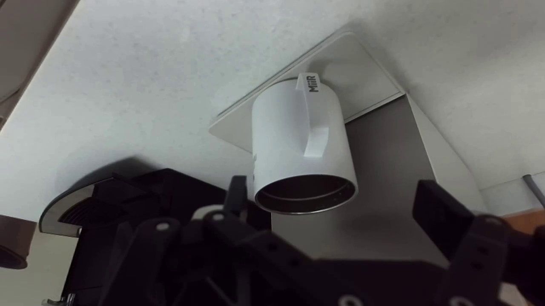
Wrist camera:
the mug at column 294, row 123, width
Around 7.9 centimeters.
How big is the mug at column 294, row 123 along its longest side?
Around 12.1 centimeters.
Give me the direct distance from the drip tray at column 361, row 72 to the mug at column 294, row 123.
Around 8.5 centimeters.
